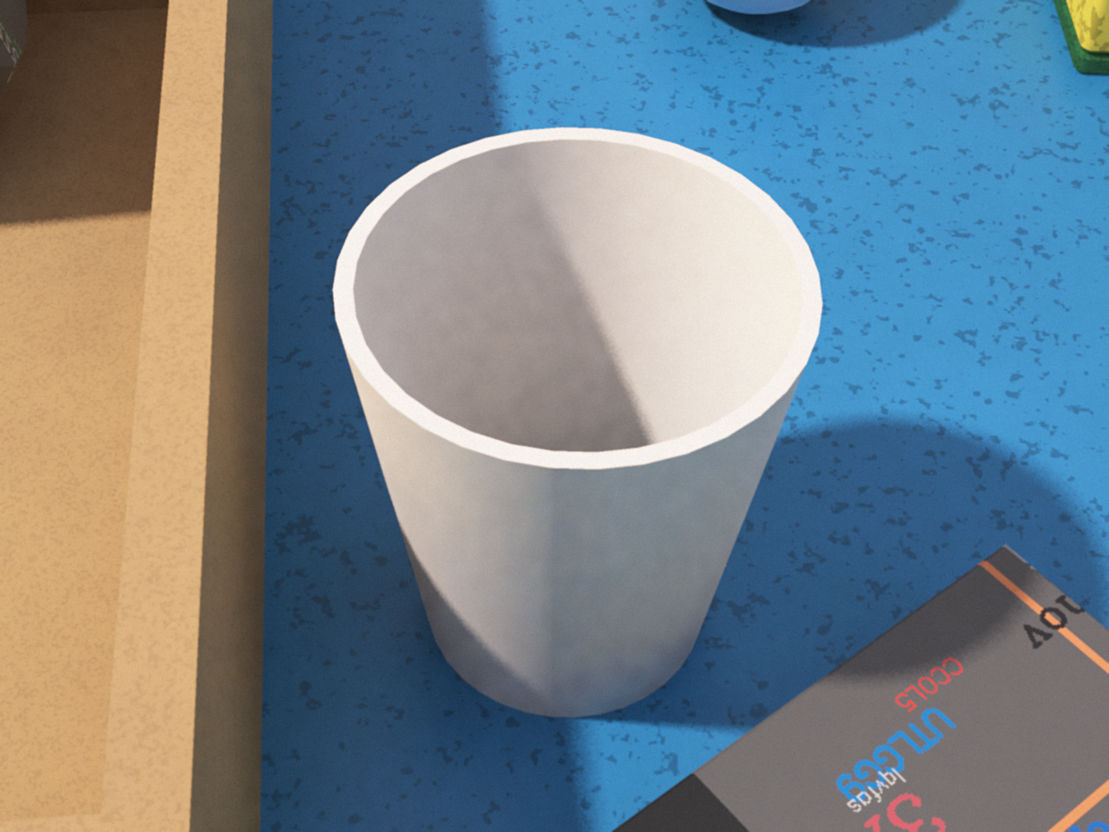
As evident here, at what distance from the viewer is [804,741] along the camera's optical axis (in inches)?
11.01

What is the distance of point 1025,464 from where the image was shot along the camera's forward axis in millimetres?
352

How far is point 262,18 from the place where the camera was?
0.42 m

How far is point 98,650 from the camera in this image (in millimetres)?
314

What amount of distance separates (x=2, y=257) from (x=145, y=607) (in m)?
0.18

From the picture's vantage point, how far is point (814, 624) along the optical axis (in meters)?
0.32

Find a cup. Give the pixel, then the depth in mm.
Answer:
(573, 353), 317 mm

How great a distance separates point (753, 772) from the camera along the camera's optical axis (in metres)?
0.28

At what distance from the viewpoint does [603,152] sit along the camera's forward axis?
0.947 ft

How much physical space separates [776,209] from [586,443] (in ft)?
0.24

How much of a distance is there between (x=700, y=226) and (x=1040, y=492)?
106 millimetres

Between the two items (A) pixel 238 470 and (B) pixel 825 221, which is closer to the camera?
(A) pixel 238 470

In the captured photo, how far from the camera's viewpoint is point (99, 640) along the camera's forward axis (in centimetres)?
31.5

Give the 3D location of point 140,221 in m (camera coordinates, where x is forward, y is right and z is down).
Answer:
(0.392, -0.096, -0.045)

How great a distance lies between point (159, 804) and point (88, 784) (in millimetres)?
89

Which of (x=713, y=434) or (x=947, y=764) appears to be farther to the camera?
(x=947, y=764)

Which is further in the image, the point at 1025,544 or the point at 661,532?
the point at 1025,544

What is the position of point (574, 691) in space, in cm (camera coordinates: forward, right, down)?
(30.0, 0.4, 4.9)
